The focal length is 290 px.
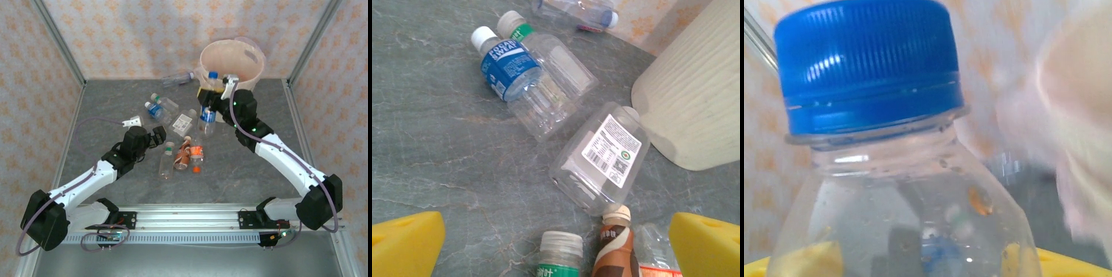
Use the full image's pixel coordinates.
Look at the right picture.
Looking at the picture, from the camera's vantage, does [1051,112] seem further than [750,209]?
No

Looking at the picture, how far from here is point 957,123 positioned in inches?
24.67

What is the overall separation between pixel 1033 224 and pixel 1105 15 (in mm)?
320

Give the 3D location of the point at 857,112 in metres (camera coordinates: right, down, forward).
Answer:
(-0.018, -0.007, 0.073)

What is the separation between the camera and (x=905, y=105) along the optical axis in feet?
0.246

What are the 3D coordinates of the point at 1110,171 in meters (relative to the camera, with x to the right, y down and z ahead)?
(0.089, 0.016, 0.141)

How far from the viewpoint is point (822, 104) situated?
7.3cm

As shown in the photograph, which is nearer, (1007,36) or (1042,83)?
(1042,83)

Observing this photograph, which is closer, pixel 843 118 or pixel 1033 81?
pixel 843 118

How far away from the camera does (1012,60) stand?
47.9cm

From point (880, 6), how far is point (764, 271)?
0.233ft

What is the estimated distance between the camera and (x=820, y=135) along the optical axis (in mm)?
77

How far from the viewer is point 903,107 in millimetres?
75

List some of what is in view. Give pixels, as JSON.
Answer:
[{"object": "blue-capped bottle", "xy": [871, 194]}]

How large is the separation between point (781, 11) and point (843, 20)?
2.226ft

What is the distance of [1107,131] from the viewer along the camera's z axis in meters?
0.147

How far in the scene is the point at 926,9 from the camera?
7.6 cm
